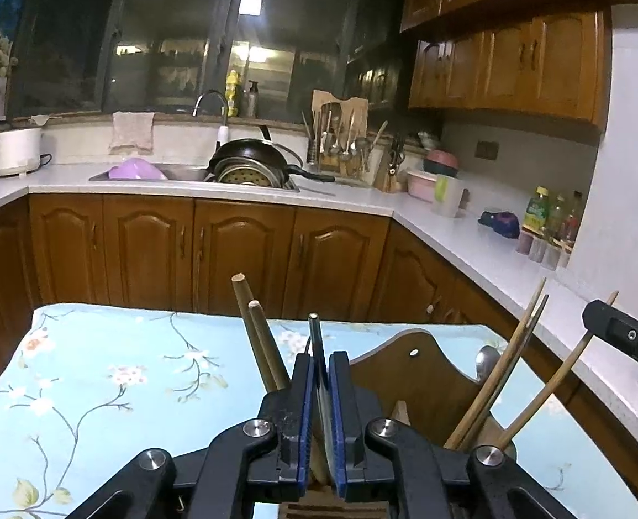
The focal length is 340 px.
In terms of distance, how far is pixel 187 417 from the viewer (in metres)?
0.31

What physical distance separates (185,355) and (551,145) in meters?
1.39

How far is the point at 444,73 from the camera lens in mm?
1337

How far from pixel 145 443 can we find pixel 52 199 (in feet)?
3.73

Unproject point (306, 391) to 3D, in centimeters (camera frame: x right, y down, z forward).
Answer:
(-0.4, 3.8, 9.4)

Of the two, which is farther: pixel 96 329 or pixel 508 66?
pixel 508 66

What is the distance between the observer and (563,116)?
0.72 m

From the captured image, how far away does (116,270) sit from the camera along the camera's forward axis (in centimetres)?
111.6

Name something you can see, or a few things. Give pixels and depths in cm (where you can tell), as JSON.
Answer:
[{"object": "black pan", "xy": [248, 148], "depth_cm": 119.6}, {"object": "utensil rack", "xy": [338, 135], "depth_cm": 143.2}, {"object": "spoon", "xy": [486, 358], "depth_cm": 22.2}, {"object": "floral blue tablecloth", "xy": [112, 394], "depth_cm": 30.4}, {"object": "white L-shaped counter", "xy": [448, 229]}, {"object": "thin dark-handled utensil", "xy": [315, 340]}]

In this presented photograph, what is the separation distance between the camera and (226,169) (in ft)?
3.87

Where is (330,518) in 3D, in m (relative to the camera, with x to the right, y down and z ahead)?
(0.007, 0.160, 0.167)

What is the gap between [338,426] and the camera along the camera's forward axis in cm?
7.7

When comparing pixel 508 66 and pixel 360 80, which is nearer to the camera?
pixel 508 66

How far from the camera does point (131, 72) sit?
1.42 meters

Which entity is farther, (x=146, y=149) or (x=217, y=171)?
(x=146, y=149)

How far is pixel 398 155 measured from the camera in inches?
58.52

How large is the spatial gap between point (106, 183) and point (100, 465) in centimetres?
107.7

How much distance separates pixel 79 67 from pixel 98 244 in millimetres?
1176
